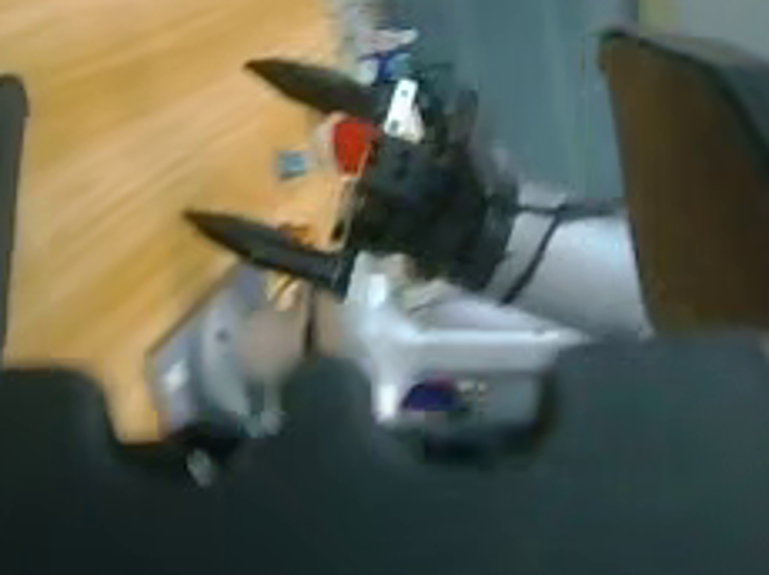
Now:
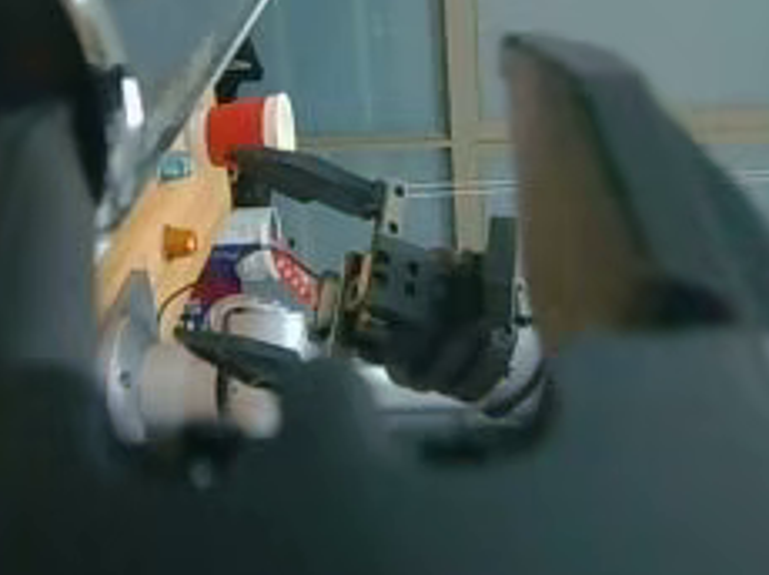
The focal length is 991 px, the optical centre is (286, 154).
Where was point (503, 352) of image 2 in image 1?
[499, 239]
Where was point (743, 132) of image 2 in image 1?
out of view
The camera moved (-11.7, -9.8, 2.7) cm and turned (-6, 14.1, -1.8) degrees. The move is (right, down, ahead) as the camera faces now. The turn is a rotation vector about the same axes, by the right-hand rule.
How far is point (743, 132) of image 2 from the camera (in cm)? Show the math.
In image 1: out of view, so can't triangulate
Depth by eye ~ 241.8 cm
